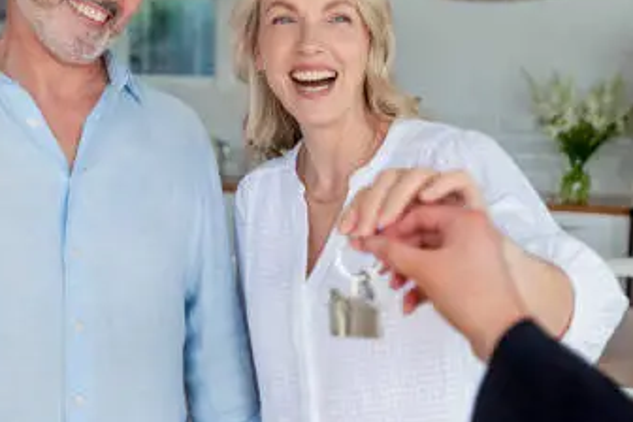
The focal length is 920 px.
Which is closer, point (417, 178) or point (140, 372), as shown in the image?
point (417, 178)

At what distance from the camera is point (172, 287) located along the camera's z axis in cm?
117

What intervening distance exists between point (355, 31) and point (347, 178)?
20 centimetres

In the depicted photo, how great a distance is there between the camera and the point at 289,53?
1.21 metres

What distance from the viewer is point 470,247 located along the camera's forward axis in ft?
1.56

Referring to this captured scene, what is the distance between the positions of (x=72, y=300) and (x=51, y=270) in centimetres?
4

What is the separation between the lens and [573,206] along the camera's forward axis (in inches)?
166

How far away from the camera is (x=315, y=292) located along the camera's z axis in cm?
113

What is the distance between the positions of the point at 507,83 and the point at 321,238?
148 inches

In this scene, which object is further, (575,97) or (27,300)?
(575,97)

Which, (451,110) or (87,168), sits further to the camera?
(451,110)

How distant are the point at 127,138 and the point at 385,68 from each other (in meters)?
0.37

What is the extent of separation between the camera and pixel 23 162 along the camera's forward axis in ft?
3.56

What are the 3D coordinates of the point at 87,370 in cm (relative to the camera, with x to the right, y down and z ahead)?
(-27, 19, 110)

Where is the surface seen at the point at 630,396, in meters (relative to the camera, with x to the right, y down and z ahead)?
(0.13, 0.08, 0.38)

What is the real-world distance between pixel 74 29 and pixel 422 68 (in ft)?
12.7

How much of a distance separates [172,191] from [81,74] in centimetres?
19

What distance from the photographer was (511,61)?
15.5 ft

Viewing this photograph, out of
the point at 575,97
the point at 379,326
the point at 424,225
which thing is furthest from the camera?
the point at 575,97

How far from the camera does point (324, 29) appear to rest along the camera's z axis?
3.97ft

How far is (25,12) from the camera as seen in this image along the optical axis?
44.5 inches

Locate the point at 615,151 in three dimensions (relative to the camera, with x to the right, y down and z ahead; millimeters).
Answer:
(1494, -297, 4591)

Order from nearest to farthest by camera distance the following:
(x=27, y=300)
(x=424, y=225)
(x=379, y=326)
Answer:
(x=424, y=225) < (x=379, y=326) < (x=27, y=300)
